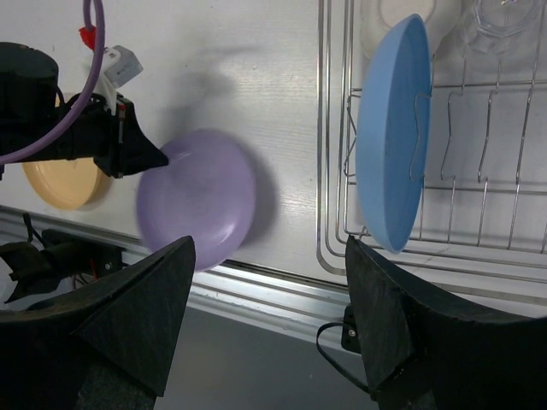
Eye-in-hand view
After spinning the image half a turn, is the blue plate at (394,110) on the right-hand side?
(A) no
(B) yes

A

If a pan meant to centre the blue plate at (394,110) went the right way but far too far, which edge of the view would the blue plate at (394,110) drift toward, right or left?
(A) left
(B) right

A

